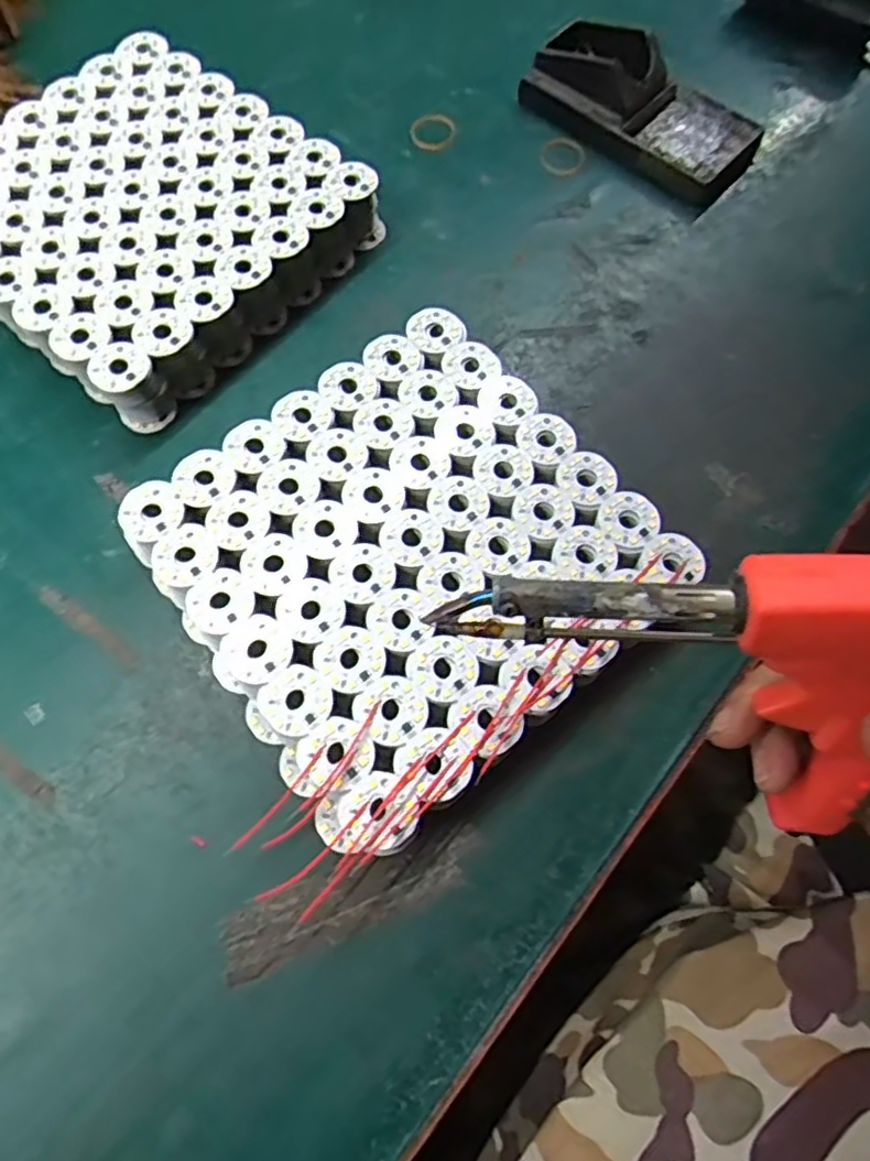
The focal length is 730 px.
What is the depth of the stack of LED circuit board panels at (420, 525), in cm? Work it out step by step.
Opposite edges: (249, 729), (575, 432)
Actual size ~ 22.7 cm
Size in pixels = sqrt((575 - 249)**2 + (729 - 432)**2) = 441 px
Distance from the camera = focal length * actual size / size in pixels = 730 * 22.7 / 441 = 37.6 cm
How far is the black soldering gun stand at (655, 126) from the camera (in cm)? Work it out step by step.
Opposite edges: (541, 46), (745, 171)
Actual size ~ 16.4 cm
Size in pixels = sqrt((745 - 541)**2 + (171 - 46)**2) = 239 px
Distance from the camera = focal length * actual size / size in pixels = 730 * 16.4 / 239 = 50.1 cm
